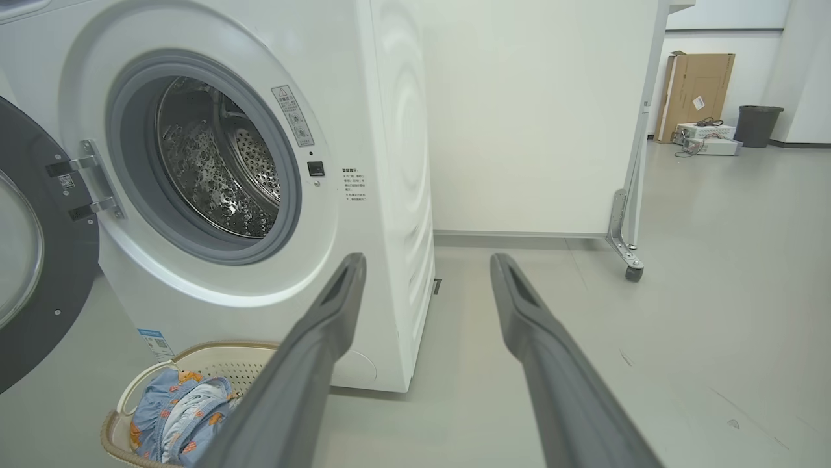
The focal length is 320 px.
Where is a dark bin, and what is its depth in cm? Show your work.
Location: (757, 116)
Endpoints: (754, 146), (761, 106)
Size in the image = √((761 − 754)² + (146 − 106)²) = 41 px
Physical size ≈ 27.5 cm
Depth = focal length × physical size / size in the image = 320 × 27.5 / 41 = 214.6 cm
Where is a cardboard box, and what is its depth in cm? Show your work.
Location: (696, 80)
Endpoints: (664, 92), (723, 103)
Size in the image = √((723 − 664)² + (103 − 92)²) = 60 px
Physical size ≈ 44.5 cm
Depth = focal length × physical size / size in the image = 320 × 44.5 / 60 = 237.3 cm
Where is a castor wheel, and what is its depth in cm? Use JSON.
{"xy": [633, 272], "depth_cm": 91.1}
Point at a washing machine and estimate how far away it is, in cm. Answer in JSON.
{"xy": [180, 212], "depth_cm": 57.0}
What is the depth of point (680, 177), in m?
1.75
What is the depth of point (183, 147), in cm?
60.0
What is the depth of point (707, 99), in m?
2.29
